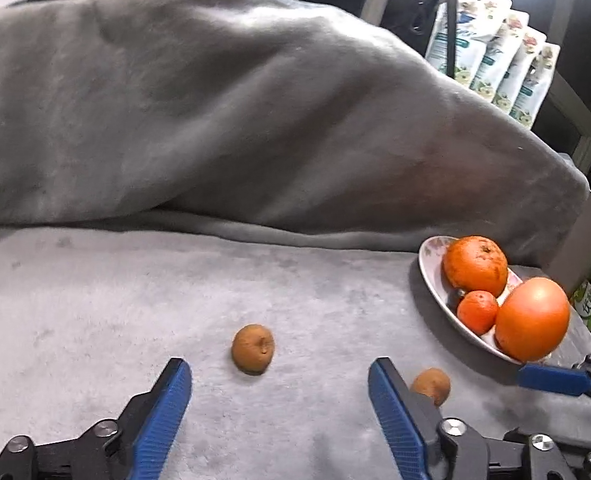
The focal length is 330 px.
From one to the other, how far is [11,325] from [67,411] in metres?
0.075

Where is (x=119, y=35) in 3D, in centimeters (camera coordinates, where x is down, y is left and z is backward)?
(-14.7, 11.8, -16.9)

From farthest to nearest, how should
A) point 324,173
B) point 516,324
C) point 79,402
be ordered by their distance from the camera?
point 324,173 → point 516,324 → point 79,402

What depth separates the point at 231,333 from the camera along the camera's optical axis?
19.9cm

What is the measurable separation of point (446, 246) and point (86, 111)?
365 mm

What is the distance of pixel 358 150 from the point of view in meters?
0.274

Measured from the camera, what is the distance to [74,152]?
20.1 centimetres

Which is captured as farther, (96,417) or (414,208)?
(414,208)

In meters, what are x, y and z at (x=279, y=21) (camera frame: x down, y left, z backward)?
(-0.160, 0.009, -0.198)

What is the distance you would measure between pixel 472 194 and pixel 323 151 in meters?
0.191

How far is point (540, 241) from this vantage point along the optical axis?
1.402 feet

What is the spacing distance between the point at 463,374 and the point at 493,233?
0.246m

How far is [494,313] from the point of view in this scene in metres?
0.235

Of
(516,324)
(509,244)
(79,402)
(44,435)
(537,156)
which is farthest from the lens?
(509,244)

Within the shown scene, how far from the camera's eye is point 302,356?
0.652ft

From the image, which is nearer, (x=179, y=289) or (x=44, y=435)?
(x=44, y=435)

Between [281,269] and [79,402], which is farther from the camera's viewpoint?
[281,269]

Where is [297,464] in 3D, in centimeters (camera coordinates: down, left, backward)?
(11.5, -0.2, -13.9)

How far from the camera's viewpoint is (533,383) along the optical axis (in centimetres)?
15.9

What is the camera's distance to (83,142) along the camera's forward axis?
19.9cm

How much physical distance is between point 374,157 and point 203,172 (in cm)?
14.6

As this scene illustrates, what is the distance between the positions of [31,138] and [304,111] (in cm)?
21.5

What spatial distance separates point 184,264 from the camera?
0.236 meters
